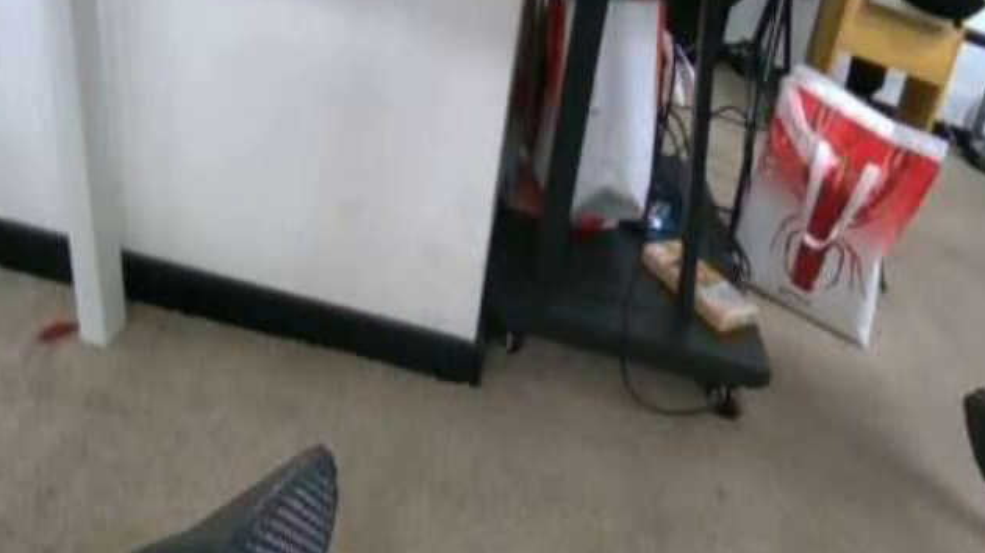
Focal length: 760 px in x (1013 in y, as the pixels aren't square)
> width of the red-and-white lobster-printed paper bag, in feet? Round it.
1 ft
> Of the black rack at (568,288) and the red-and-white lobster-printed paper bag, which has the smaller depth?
the black rack
